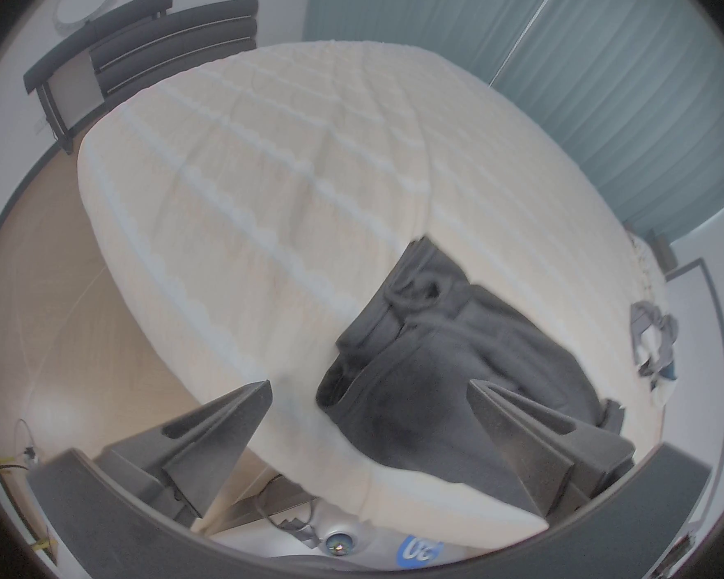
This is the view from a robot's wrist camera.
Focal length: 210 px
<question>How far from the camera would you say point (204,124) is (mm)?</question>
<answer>180 mm</answer>
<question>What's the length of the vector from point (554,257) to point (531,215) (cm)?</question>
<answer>8.1 cm</answer>
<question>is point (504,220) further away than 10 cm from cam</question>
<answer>Yes</answer>
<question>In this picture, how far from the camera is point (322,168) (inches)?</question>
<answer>7.7 in</answer>
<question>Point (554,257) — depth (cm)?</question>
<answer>26.8 cm</answer>
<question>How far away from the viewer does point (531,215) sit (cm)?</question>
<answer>28.5 cm</answer>
